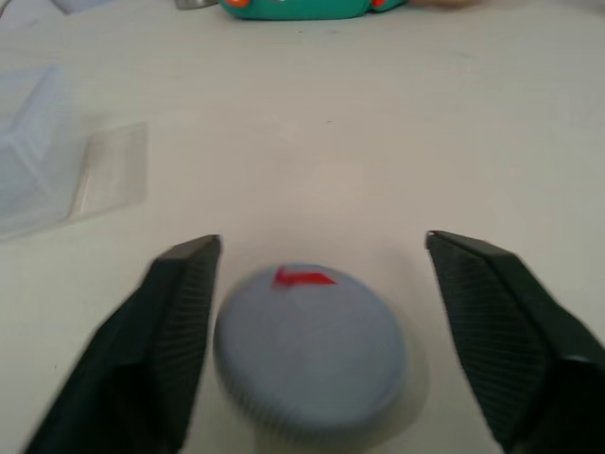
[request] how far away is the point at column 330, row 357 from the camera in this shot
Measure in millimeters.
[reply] 78 mm
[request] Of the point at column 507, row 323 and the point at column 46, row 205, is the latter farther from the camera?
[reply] yes
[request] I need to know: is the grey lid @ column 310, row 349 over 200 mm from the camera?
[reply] no
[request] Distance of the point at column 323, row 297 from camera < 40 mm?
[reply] no
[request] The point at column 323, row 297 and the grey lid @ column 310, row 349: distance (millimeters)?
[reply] 15 mm
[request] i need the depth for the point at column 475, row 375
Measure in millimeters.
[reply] 74 mm
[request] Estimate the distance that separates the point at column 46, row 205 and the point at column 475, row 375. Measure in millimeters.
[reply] 197 mm
